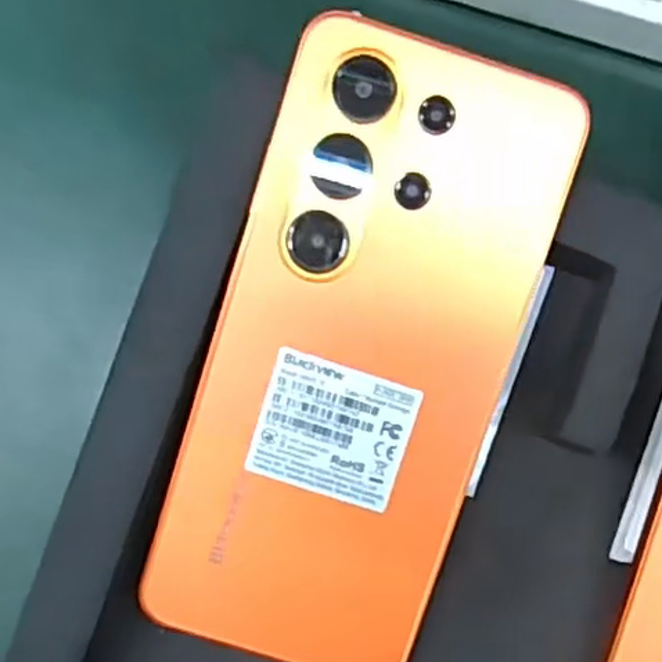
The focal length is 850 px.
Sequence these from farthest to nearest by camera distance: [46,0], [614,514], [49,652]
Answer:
[46,0] > [614,514] > [49,652]

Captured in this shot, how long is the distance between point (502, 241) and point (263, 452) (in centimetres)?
8.5

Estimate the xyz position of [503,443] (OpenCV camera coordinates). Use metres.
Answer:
(0.051, 0.034, 0.249)

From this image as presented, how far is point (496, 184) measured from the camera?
226 mm

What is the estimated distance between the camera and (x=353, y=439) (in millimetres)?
229

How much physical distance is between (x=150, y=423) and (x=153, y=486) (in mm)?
17

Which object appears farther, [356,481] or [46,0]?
[46,0]

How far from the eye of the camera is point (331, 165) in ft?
0.741

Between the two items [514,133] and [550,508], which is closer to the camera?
[514,133]

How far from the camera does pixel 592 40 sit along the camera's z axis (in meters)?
0.258

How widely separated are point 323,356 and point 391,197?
4.5 cm

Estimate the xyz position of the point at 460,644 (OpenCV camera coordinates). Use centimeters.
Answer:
(3.7, 9.1, 23.9)

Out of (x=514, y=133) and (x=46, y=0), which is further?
(x=46, y=0)

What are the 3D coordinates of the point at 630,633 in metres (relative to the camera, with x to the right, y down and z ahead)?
(0.084, 0.085, 0.229)

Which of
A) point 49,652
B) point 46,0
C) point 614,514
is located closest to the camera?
point 49,652

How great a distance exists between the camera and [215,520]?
0.233 metres

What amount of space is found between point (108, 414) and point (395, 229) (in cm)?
9.1

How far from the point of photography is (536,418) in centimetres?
25.0

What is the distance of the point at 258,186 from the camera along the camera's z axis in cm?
23.0

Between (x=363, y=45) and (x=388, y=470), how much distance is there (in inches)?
4.33

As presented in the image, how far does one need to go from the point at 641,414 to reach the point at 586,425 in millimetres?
32

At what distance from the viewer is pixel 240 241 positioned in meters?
0.231

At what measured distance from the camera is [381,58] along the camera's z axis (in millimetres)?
223
